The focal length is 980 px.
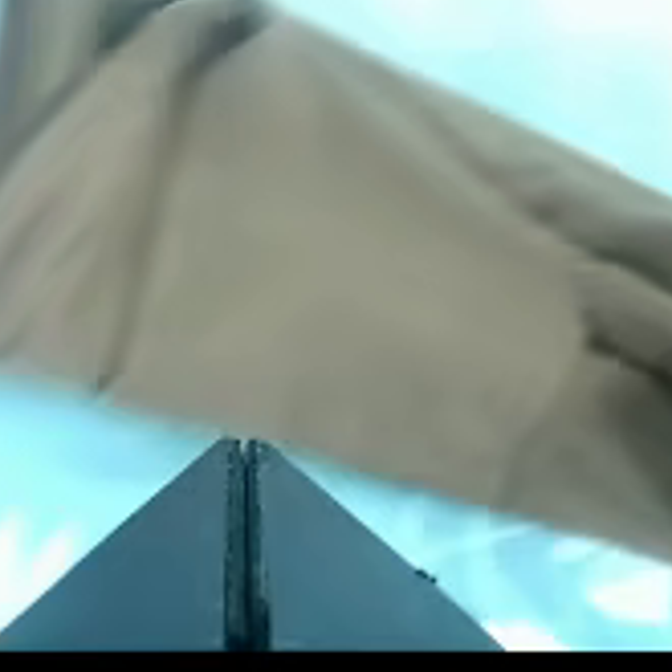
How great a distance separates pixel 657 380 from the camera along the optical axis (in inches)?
18.76

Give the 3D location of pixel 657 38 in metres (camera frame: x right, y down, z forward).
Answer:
(0.146, -0.136, 0.457)

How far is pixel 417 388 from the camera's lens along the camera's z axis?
1.366ft

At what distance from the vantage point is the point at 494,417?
17.16 inches

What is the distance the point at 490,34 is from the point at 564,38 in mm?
38

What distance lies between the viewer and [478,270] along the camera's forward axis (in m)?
0.426

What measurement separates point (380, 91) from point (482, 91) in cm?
4.8

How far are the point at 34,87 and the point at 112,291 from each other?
77 millimetres

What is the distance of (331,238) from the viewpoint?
39.3 cm

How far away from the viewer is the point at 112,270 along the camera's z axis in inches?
13.88

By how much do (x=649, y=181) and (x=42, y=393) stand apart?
0.291 metres

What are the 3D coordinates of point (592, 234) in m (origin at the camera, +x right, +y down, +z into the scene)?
(0.115, -0.046, 0.448)

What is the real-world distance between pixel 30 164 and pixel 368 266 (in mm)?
141

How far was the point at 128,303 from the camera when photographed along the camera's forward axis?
0.357 metres

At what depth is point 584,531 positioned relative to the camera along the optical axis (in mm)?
462

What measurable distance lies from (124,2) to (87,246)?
0.088 meters

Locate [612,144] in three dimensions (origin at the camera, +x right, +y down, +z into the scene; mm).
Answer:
(125, -87, 451)

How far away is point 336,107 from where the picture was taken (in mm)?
388
